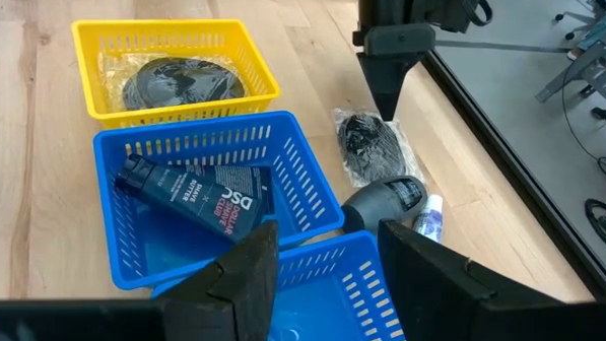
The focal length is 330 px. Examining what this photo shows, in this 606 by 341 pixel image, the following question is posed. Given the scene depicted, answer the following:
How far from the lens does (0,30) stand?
0.314 metres

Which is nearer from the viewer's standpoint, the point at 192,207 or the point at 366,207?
the point at 192,207

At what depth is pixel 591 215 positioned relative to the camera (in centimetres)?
182.5

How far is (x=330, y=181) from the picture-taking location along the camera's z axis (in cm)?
33.0

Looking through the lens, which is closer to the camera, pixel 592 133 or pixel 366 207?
pixel 366 207

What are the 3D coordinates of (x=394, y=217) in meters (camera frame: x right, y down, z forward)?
(0.077, 0.040, 0.280)

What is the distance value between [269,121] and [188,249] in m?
0.121

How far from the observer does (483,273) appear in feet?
0.224

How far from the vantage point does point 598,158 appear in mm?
2183

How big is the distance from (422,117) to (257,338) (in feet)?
1.355

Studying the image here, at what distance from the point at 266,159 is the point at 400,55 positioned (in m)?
0.151

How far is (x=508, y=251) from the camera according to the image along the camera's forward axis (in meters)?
0.348

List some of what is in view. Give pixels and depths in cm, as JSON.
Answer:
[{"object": "blue tray", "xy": [122, 268], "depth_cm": 18.2}, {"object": "yellow tray", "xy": [259, 74], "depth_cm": 31.5}, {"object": "dark bottle", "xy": [195, 198], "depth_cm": 22.4}]

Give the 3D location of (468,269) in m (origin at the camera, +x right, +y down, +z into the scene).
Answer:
(0.035, 0.021, 0.070)

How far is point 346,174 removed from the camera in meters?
0.342

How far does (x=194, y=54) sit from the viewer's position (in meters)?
0.341

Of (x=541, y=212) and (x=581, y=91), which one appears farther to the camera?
(x=581, y=91)

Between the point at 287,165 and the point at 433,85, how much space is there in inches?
12.25
